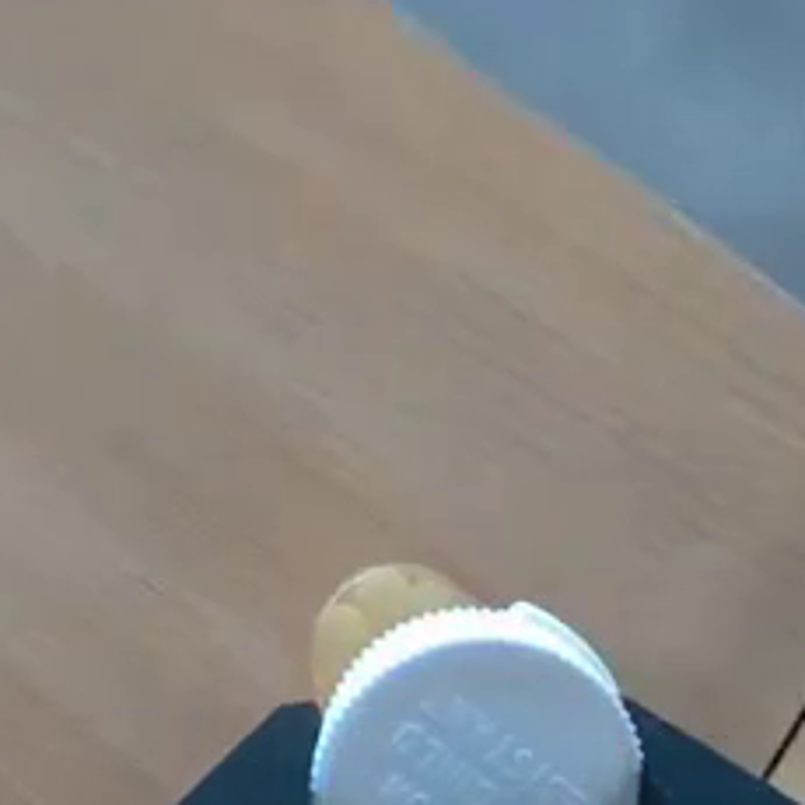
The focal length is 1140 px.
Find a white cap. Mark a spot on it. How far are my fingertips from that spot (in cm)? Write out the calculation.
Where the fingertips would meet: at (470, 748), depth: about 10.9 cm
White cap: at (481, 743), depth: about 8.4 cm
Forward = object depth - fingertip depth = 8.4 - 10.9 = -2.5 cm
Right of the fingertips: about -0.2 cm
Down from the fingertips: about -0.5 cm
Straight-line distance = sqrt(forward^2 + right^2 + down^2) = sqrt((-2.5)^2 + (-0.2)^2 + (-0.5)^2) = 2.6 cm
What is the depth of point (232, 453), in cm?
16.7
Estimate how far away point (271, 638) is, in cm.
16.7
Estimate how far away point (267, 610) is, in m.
0.167
